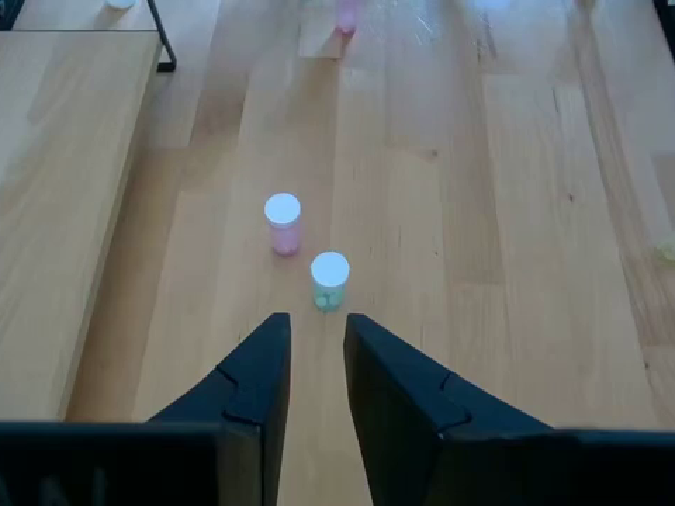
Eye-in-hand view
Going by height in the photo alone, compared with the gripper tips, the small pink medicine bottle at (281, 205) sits higher.
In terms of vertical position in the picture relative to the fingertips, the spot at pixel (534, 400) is further down.
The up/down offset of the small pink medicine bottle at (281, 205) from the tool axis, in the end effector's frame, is 1 inch down.
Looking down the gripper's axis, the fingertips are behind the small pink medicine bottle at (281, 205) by 9 inches.
